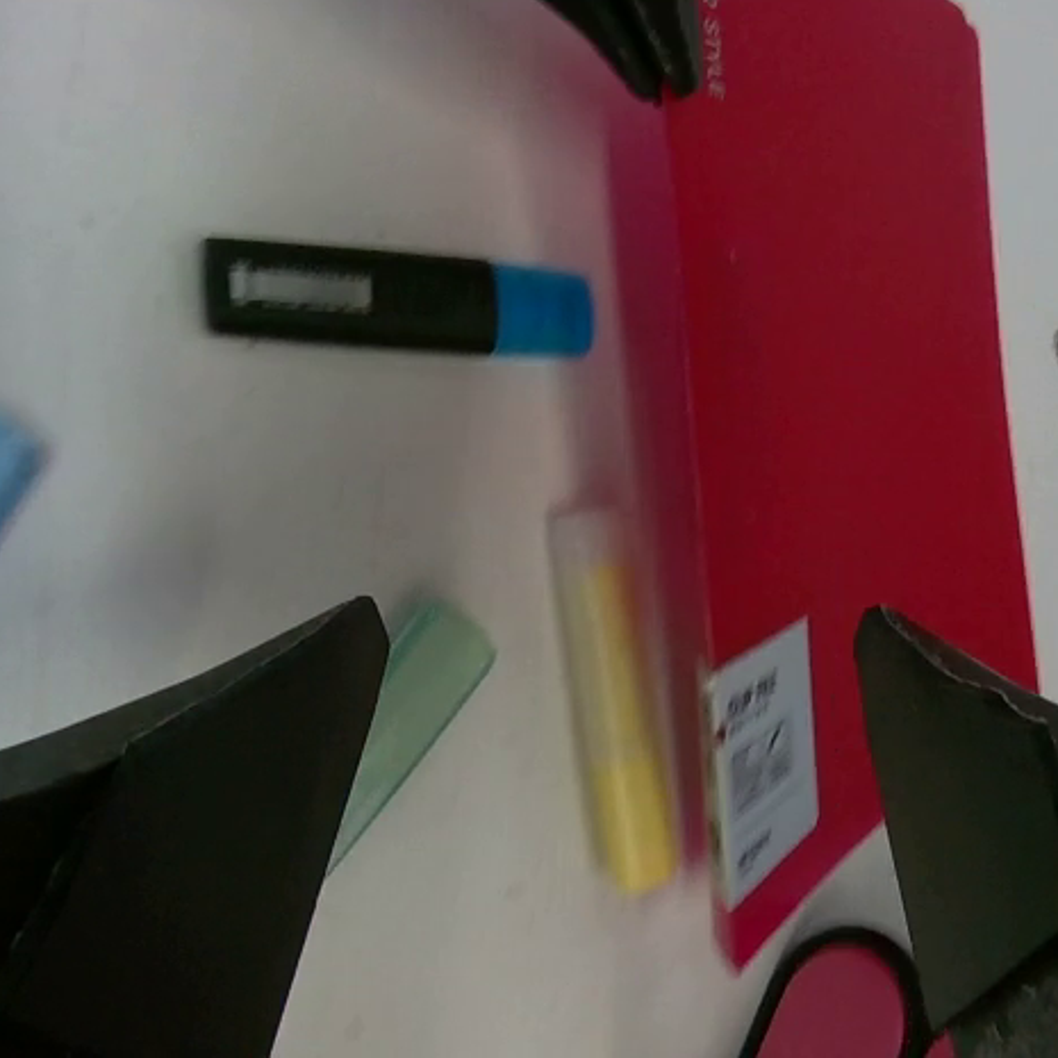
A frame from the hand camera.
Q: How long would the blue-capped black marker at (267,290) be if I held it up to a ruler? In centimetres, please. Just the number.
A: 10.5
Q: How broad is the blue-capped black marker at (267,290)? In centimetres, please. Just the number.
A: 2.5
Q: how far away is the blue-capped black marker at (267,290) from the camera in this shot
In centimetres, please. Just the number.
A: 21.4
